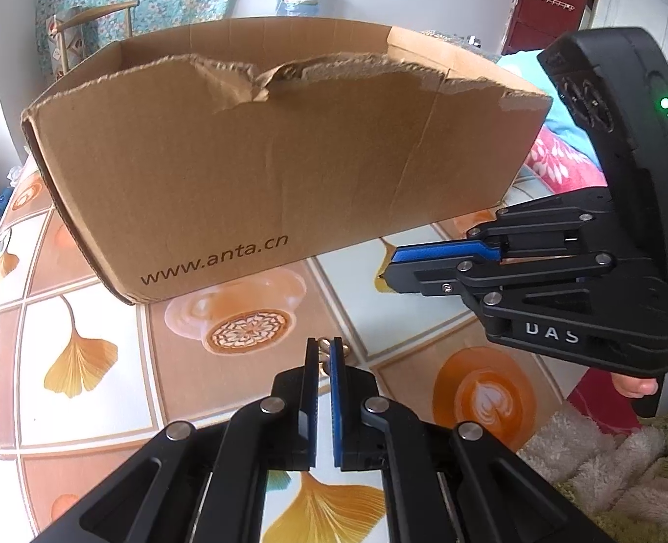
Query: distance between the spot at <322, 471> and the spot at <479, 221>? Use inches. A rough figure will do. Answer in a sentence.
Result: The spot at <322, 471> and the spot at <479, 221> sit about 8 inches from each other.
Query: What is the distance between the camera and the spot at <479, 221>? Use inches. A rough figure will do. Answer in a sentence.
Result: The distance between the lens and the spot at <479, 221> is 9 inches.
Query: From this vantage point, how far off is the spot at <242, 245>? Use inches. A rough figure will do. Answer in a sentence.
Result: The z-distance from the camera to the spot at <242, 245> is 6 inches.
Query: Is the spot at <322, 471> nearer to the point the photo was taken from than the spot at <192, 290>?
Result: yes
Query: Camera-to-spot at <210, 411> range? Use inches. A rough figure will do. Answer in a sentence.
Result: Looking through the camera, the spot at <210, 411> is about 4 inches away.
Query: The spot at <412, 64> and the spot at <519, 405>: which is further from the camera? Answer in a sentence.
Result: Of the spot at <412, 64> and the spot at <519, 405>, the one with the larger depth is the spot at <519, 405>.
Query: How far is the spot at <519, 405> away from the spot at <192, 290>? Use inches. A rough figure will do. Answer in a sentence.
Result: The vector from the spot at <519, 405> to the spot at <192, 290> has a length of 7 inches.
